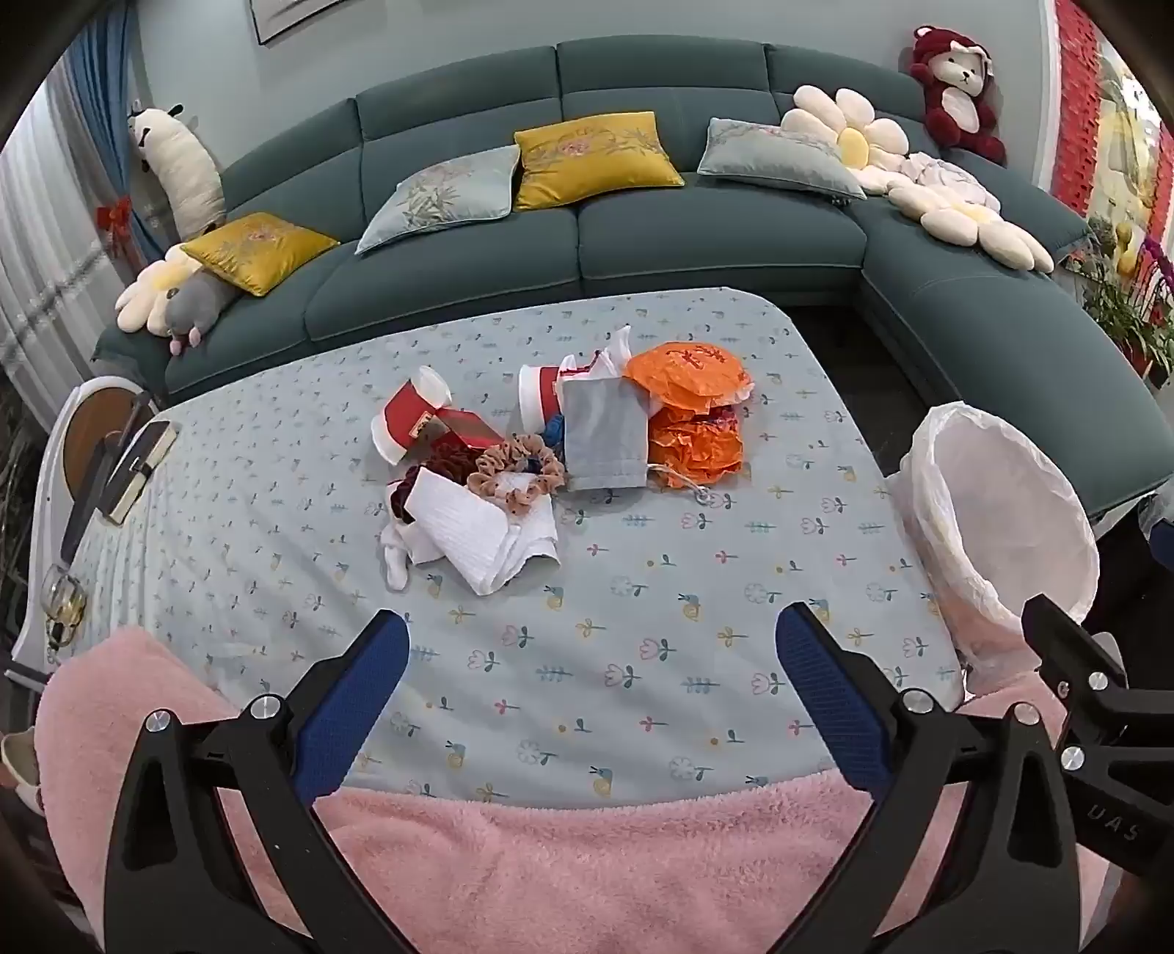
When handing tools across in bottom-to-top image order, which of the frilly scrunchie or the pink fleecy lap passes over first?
the pink fleecy lap
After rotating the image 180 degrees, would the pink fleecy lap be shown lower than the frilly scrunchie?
no
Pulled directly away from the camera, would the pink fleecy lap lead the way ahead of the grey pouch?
no
